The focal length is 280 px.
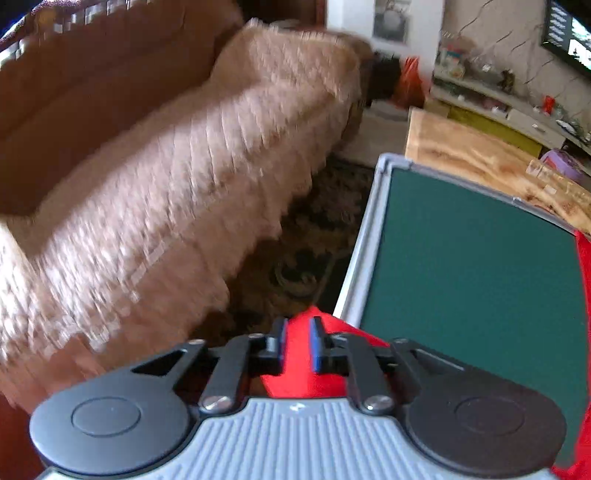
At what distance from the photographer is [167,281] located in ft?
1.440

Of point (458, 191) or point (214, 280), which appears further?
point (214, 280)

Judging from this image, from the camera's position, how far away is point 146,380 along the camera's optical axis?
61mm

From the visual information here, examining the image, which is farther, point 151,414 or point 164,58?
point 164,58

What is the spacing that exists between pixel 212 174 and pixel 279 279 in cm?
40.5

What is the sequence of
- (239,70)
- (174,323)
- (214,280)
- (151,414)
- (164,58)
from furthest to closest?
(239,70), (164,58), (214,280), (174,323), (151,414)

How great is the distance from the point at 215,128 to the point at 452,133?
22.51 inches

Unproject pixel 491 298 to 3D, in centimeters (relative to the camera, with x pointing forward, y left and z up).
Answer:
(22.9, -19.5, -4.5)

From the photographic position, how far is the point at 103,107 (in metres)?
0.634

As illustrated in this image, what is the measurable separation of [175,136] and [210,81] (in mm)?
515

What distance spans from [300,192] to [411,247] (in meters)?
0.516

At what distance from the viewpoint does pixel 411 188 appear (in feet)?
1.082

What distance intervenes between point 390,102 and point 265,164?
4.733ft

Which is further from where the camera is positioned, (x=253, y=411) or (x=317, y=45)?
(x=317, y=45)

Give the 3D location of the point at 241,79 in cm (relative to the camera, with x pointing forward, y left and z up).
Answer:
(90.8, 23.4, 69.7)

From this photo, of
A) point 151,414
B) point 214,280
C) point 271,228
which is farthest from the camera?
point 271,228

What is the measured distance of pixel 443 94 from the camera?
1.389m

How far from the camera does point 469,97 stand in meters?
1.334

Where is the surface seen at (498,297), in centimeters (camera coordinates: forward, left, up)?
(22.9, -20.5, -4.4)

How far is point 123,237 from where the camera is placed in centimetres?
40.9

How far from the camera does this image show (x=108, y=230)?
419 mm

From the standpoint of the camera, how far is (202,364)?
0.080 meters

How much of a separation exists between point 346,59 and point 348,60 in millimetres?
10
